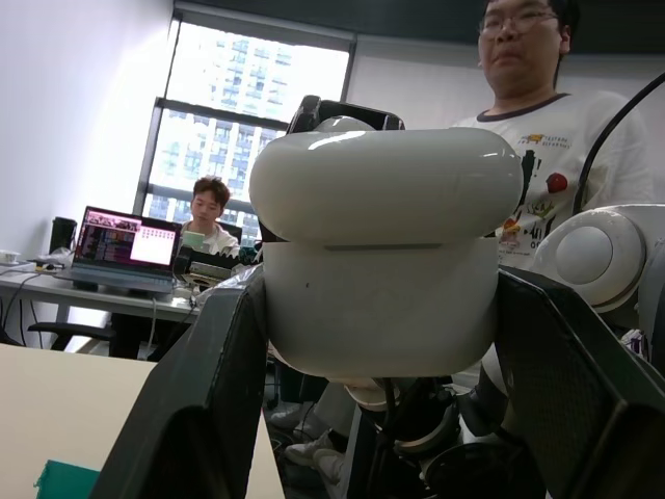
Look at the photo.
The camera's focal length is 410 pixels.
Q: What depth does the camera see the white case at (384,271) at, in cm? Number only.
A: 8.9
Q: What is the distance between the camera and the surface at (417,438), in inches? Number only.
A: 12.8
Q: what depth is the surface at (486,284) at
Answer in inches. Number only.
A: 3.5
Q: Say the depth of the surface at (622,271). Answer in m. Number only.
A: 0.236
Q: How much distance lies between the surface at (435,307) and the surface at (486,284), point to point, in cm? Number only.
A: 1.2
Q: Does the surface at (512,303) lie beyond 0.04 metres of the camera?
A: Yes
